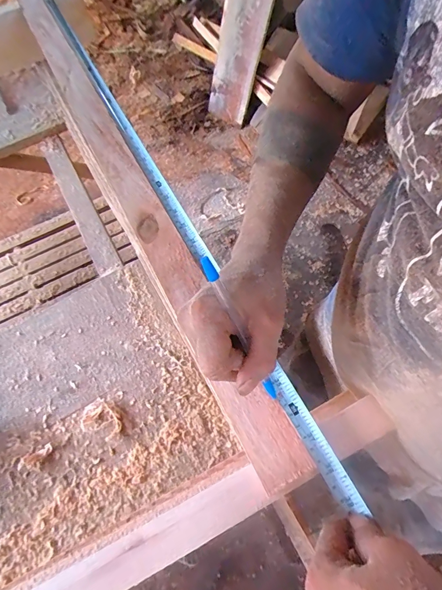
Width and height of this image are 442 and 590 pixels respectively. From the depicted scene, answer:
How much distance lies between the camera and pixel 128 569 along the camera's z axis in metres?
0.256

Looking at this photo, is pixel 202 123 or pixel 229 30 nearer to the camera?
pixel 229 30

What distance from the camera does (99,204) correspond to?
107.0 cm

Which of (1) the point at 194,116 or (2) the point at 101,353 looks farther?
(1) the point at 194,116

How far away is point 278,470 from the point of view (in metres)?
0.267

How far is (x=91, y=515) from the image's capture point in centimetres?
39.6

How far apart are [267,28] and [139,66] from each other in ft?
3.132

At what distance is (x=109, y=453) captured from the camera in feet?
1.397

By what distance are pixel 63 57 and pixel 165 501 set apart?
2.237ft

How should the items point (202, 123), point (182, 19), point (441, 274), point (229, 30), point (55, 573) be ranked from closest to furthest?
1. point (441, 274)
2. point (55, 573)
3. point (229, 30)
4. point (202, 123)
5. point (182, 19)

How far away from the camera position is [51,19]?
704 millimetres

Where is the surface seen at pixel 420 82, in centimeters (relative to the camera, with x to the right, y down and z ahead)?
(10.6, -11.3, 18.3)

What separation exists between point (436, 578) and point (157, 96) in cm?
221.8

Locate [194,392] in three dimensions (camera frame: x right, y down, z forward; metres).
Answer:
(-0.035, 0.126, 0.444)

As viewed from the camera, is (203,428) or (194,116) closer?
(203,428)

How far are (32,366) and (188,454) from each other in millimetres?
264

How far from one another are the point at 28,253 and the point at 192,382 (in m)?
0.814

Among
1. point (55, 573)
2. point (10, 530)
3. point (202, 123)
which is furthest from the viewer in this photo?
point (202, 123)

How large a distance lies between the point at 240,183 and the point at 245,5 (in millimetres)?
727

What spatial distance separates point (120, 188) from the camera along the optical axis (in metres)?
0.430

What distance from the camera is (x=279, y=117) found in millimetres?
340

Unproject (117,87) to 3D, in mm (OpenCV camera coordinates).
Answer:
(-630, -1261, 2091)

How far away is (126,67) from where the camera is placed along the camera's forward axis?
210.3 centimetres
